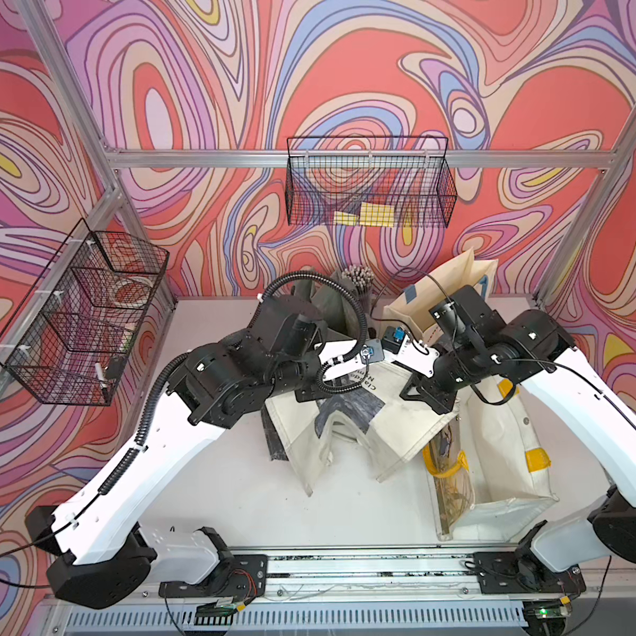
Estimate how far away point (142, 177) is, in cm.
95.6
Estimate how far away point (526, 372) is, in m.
0.448
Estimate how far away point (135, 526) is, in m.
0.410
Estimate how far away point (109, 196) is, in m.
0.932
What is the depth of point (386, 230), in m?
1.098
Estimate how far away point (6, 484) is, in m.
0.657
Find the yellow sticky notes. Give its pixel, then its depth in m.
(373, 214), 0.937 m
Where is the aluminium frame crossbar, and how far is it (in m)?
(293, 160), 0.896 m
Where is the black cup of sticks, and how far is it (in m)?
(359, 277), 1.019 m
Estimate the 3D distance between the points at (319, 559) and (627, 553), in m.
0.533
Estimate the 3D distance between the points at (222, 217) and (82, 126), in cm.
34.6
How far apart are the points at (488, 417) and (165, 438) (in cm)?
64.2
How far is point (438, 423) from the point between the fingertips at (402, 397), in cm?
7.4
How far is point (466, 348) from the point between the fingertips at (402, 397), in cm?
17.4
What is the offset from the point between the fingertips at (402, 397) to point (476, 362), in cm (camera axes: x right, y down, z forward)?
6.4, -7.4, -18.7
